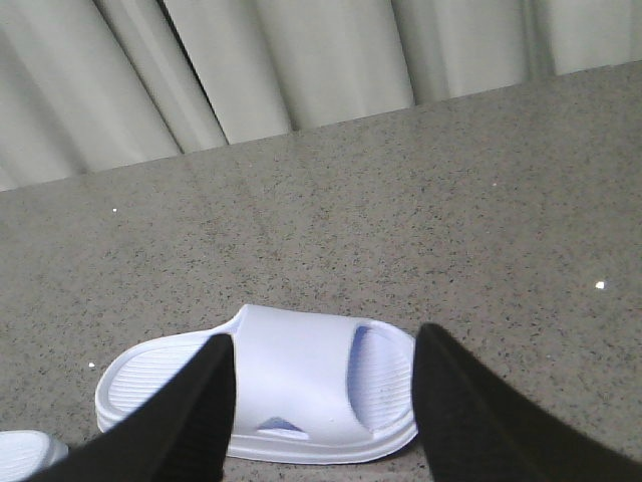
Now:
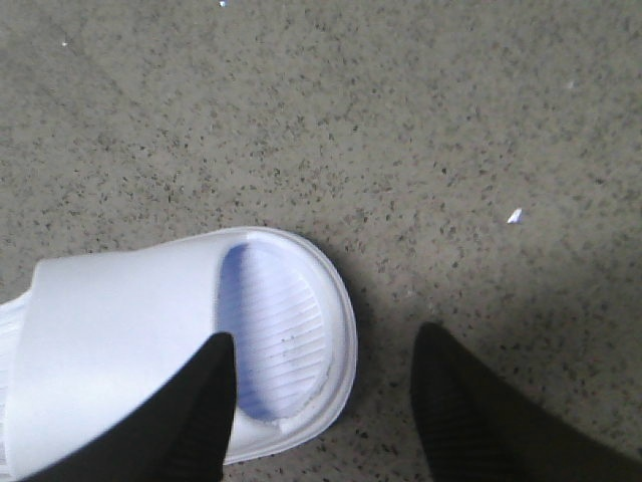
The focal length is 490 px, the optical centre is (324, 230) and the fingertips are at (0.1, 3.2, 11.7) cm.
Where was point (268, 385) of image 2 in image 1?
[369, 413]
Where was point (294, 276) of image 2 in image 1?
[397, 353]
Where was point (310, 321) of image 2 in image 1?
[403, 380]
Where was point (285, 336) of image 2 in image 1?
[383, 388]
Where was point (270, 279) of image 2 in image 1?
[379, 353]
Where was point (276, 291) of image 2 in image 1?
[382, 361]
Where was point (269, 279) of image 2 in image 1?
[379, 353]
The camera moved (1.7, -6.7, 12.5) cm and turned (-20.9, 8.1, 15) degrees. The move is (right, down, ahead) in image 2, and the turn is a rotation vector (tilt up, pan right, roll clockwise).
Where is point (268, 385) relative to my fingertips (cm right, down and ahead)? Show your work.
Match in image 1: (369, 413)
Lens distortion: small
Corrected for the turn = (369, 413) rotated by (20.9, -8.1, -15) degrees = (319, 220)
Disparity in y = 220 - 385 = -165 px
Pixels from centre = 220 - 230 = -10 px
Depth = (focal length · move down - pixels from centre · move ahead) / disparity = (490 · (-6.7) - (-10) · 12.5) / (-165) = (-3283 - (-125)) / (-165) = -3158 / (-165) = 19.1 cm
Right of the camera = (x - centre x) · depth / focal length = (268 - 324) · 19.1 / 490 = -2.2 cm
Down from the camera = (y - centre y) · depth / focal length = (385 - 230) · 19.1 / 490 = 6.0 cm
From the fingertips = (right, down, depth) - fingertips = (-2.2, 6.0, 19.1) - (0.1, 3.2, 11.7) = (-2.3, 2.8, 7.4) cm
Is that point where the fingertips would close? no
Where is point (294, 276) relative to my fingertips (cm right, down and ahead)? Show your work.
Match in image 1: (397, 353)
Lens distortion: small
Corrected for the turn = (397, 353) rotated by (20.9, -8.1, -15) degrees = (332, 159)
Disparity in y = 159 - 276 = -117 px
Pixels from centre = 159 - 230 = -71 px
Depth = (focal length · move down - pixels from centre · move ahead) / disparity = (490 · (-6.7) - (-71) · 12.5) / (-117) = (-3283 - (-887.5)) / (-117) = -2395.5 / (-117) = 20.5 cm
Right of the camera = (x - centre x) · depth / focal length = (294 - 324) · 20.5 / 490 = -1.3 cm
Down from the camera = (y - centre y) · depth / focal length = (276 - 230) · 20.5 / 490 = 1.9 cm
From the fingertips = (right, down, depth) - fingertips = (-1.3, 1.9, 20.5) - (0.1, 3.2, 11.7) = (-1.4, -1.3, 8.8) cm
Is that point where the fingertips would close? no
